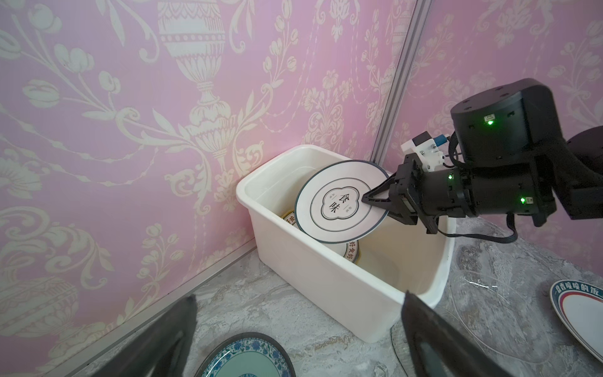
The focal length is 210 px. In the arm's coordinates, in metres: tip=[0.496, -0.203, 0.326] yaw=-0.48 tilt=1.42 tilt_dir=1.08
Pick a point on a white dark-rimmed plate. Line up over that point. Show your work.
White dark-rimmed plate: at (339, 201)
Where the gripper would land: below the image
Error right in the image ~ 0.087 m
Error up in the image ~ 0.254 m
Image right, in the arm's axes = (cos(yaw), sin(yaw)) = (cos(-0.48), sin(-0.48)) = (0.887, -0.462)
Image up, in the arm's axes = (-sin(yaw), cos(yaw)) = (0.462, 0.887)
Move = error right * image right + error up * image up = 0.087 * (0.887, -0.462) + 0.254 * (0.462, 0.887) = (0.195, 0.185) m
Goal = tip + move = (0.496, -0.203) + (0.195, 0.185) = (0.691, -0.018) m
Length of the move = sqrt(0.195**2 + 0.185**2) = 0.269 m
Already lined up (within 0.02 m)? 0.269 >= 0.02, so no
